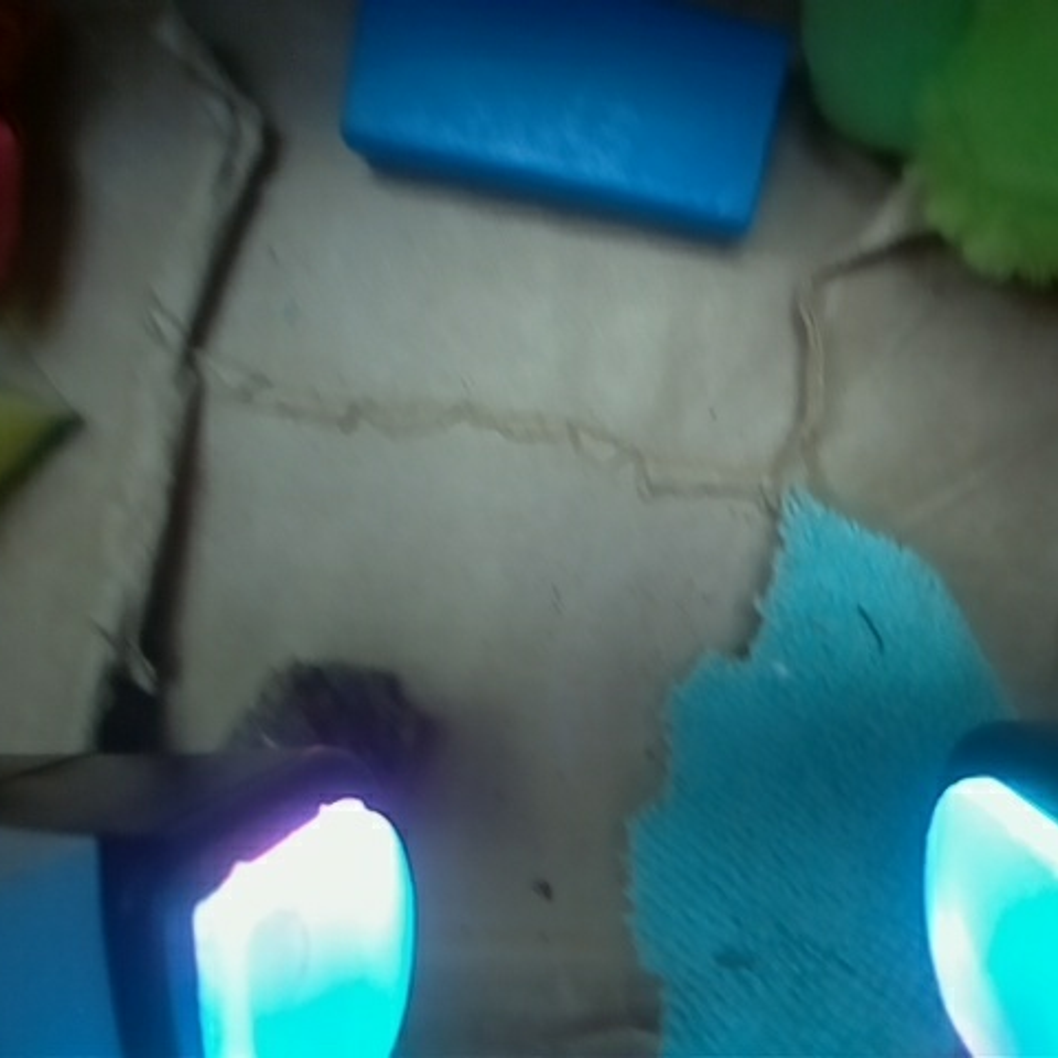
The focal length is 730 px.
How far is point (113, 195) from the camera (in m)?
0.111
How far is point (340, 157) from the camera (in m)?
0.116
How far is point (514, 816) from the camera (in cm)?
12.6
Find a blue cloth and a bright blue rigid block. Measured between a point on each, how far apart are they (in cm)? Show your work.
Blue cloth: at (816, 772), depth ≈ 11.1 cm
Bright blue rigid block: at (565, 100), depth ≈ 10.2 cm
Difference across the image ≈ 10.6 cm
Depth difference = 11.1 − 10.2 = 0.9 cm
Straight-line distance = √(difference across the image² + depth difference²) = √(10.6² + 0.9²) = 10.6 cm
